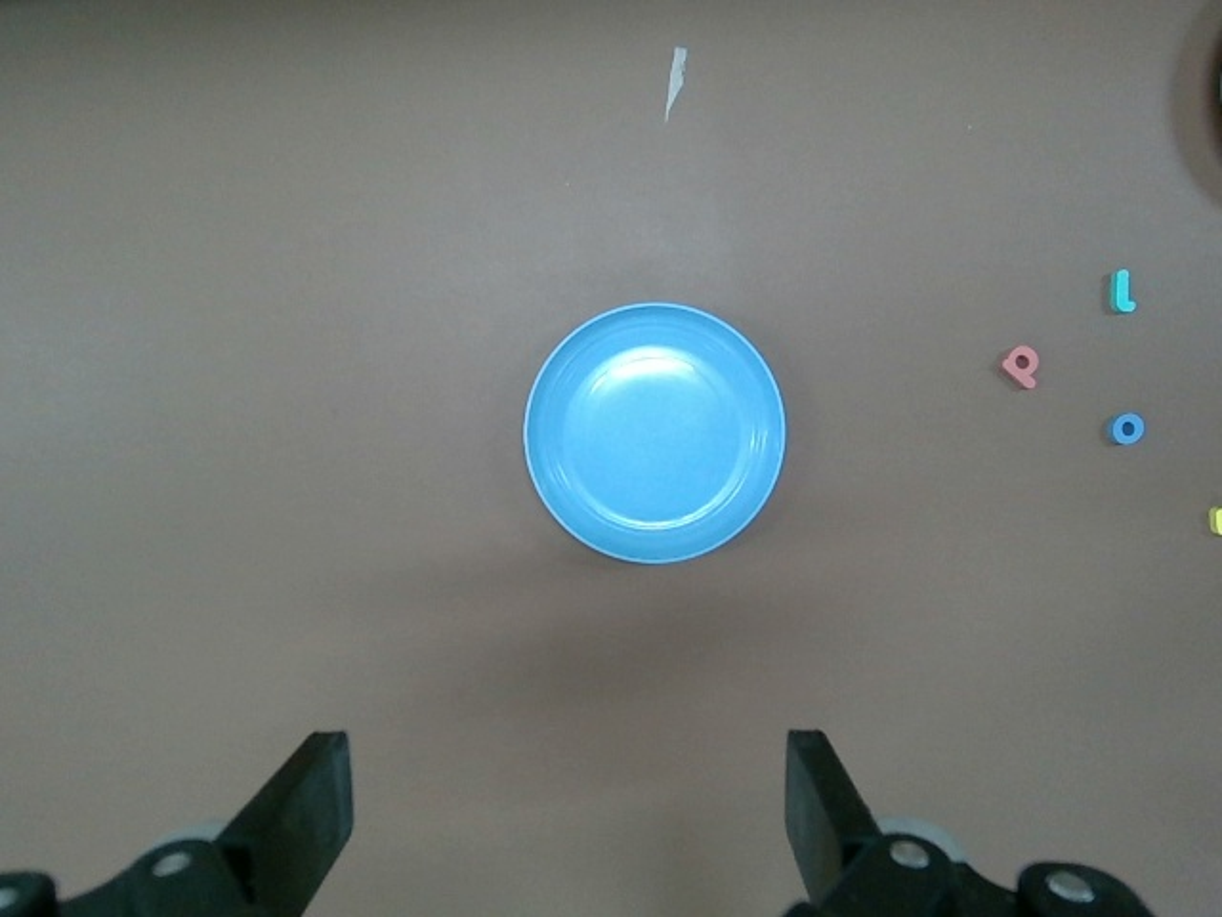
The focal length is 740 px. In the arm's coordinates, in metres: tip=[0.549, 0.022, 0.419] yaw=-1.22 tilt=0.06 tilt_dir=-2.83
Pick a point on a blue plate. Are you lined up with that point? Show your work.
Blue plate: pixel (655, 415)
Going straight down, the gripper lands at: (605, 468)
Gap right in the picture ≈ 0.039 m
Gap up in the picture ≈ 0.041 m
Picture right, in the arm's axes = (cos(yaw), sin(yaw)) = (cos(-1.22), sin(-1.22)) = (0.344, -0.939)
Picture up, in the arm's axes = (-sin(yaw), cos(yaw)) = (0.939, 0.344)
Move = gap right × picture right + gap up × picture up = 0.039 × (0.344, -0.939) + 0.041 × (0.939, 0.344) = (0.052, -0.023) m
Goal = tip + move = (0.549, 0.022) + (0.052, -0.023) = (0.601, -0.001) m
Length of the move = √(0.052² + (-0.023)²) = 0.057 m
Lined up (within 0.02 m)? 0.057 ≥ 0.02, so no
